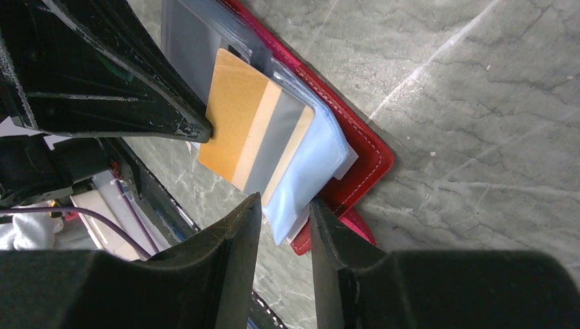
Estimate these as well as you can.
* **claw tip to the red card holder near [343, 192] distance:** 1.2 inches.
